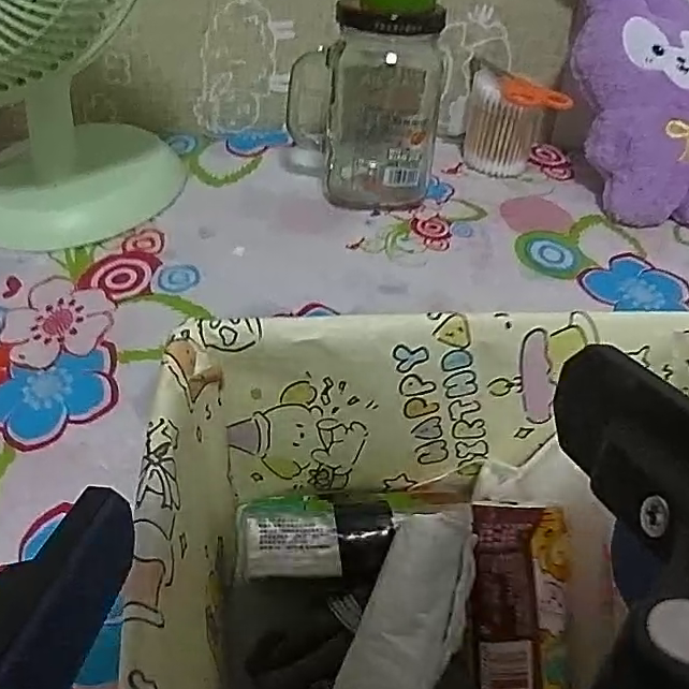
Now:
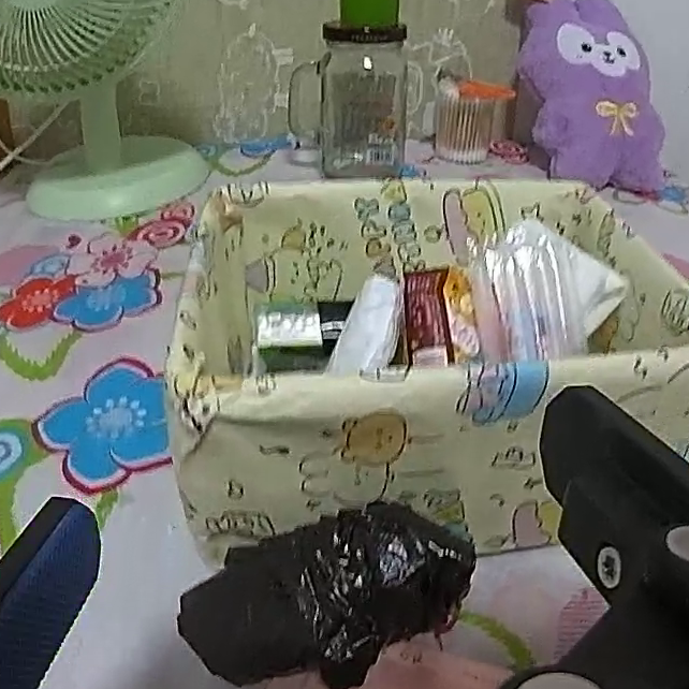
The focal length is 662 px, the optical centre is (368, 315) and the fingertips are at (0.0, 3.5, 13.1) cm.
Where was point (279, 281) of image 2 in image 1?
[276, 443]
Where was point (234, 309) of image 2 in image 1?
[212, 496]
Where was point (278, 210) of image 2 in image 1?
[276, 359]
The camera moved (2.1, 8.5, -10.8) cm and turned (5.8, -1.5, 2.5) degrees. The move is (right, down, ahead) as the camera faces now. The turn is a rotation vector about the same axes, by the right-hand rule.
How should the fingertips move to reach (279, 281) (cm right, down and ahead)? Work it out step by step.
Match in image 1: (276, 443)
Lens distortion: small
Without the rotation = (276, 443) rotated by (-5.8, 1.5, -2.5) degrees = (299, 517)
Parallax in y = 517 - 281 = 236 px
Pixels from centre = 517 - 315 = 202 px
Depth = (focal length * move down - pixels from centre * move ahead) / parallax = (662 * 8.5 - 202 * (-10.8)) / 236 = (5627 - (-2181.6)) / 236 = 7808.6 / 236 = 33.1 cm
Right of the camera = (x - centre x) * depth / focal length = (279 - 368) * 33.1 / 662 = -4.5 cm
Down from the camera = (y - centre y) * depth / focal length = (281 - 315) * 33.1 / 662 = -1.7 cm
Offset = (right, down, depth) - fingertips = (-4.5, -1.7, 33.1) - (0.0, 3.5, 13.1) = (-4.5, -5.2, 20.0) cm
Would the fingertips close on that exact spot? no
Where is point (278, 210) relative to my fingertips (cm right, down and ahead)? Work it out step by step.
Match in image 1: (276, 359)
Lens distortion: small
Without the rotation = (276, 359) rotated by (-5.8, 1.5, -2.5) degrees = (296, 430)
Parallax in y = 430 - 210 = 220 px
Pixels from centre = 430 - 315 = 115 px
Depth = (focal length * move down - pixels from centre * move ahead) / parallax = (662 * 8.5 - 115 * (-10.8)) / 220 = (5627 - (-1242)) / 220 = 6869 / 220 = 31.2 cm
Right of the camera = (x - centre x) * depth / focal length = (278 - 368) * 31.2 / 662 = -4.2 cm
Down from the camera = (y - centre y) * depth / focal length = (210 - 315) * 31.2 / 662 = -4.9 cm
Offset = (right, down, depth) - fingertips = (-4.2, -4.9, 31.2) - (0.0, 3.5, 13.1) = (-4.2, -8.4, 18.1) cm
Would the fingertips close on that exact spot? no
